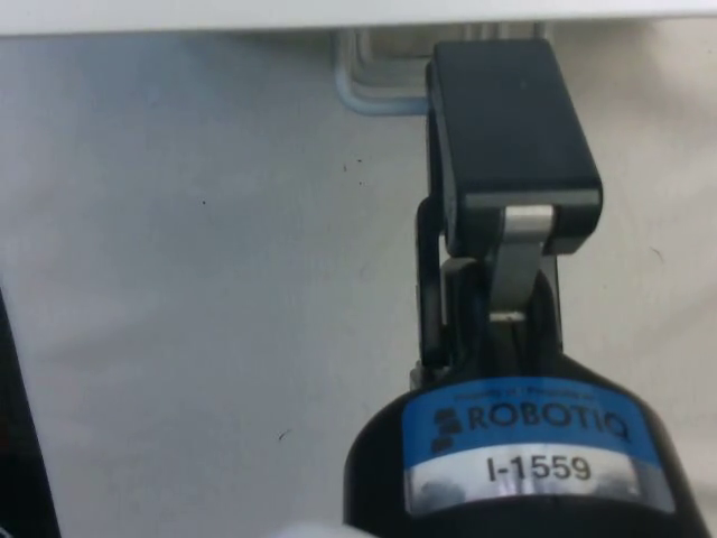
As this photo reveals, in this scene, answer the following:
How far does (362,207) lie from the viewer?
0.536 m

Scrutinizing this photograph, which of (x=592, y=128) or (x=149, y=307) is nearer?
(x=592, y=128)

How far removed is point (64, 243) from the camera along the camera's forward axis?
1.847 ft

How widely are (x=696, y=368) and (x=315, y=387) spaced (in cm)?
31.7

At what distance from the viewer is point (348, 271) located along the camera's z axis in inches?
21.87

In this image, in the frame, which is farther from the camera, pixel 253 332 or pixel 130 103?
pixel 253 332

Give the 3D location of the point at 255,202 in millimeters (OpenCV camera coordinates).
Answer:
(-83, -63, 541)

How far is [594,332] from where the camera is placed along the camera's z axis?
0.559 metres

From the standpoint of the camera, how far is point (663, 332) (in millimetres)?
555

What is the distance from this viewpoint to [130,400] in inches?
24.08

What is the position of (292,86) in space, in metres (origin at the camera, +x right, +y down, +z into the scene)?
(-0.050, -0.145, 0.508)

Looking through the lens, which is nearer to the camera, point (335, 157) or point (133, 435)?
point (335, 157)

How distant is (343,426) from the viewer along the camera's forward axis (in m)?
0.607

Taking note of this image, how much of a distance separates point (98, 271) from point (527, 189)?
44.2 centimetres

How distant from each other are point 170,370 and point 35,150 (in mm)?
210

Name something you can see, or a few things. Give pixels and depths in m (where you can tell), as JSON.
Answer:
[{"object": "white cloth", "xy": [203, 281], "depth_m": 0.567}, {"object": "stacked handles", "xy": [369, 90]}]

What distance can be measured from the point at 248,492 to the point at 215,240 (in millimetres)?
245

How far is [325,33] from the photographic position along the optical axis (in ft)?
1.616
